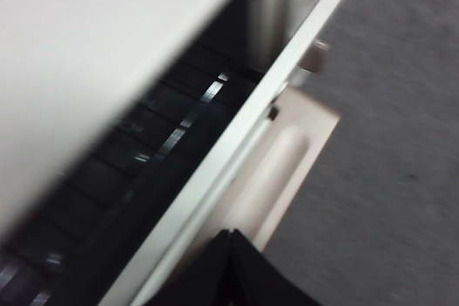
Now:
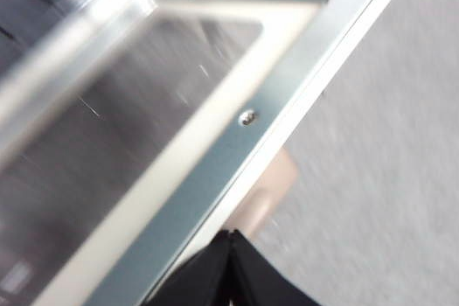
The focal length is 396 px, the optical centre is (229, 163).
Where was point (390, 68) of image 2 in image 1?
out of view
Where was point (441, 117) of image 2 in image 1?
out of view
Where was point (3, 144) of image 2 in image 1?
hidden
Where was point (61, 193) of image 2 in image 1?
hidden
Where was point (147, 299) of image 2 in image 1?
on the gripper
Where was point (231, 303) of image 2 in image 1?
on the gripper
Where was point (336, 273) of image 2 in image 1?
out of view
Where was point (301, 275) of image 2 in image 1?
out of view
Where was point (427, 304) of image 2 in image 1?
out of view
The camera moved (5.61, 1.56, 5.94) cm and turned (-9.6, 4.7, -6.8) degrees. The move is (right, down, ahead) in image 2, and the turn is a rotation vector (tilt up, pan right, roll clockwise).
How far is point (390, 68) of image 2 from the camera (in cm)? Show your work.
In image 1: out of view, so can't triangulate
Depth ≈ 30.9 cm
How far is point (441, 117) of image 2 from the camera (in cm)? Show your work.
In image 1: out of view, so can't triangulate
Depth ≈ 29.9 cm
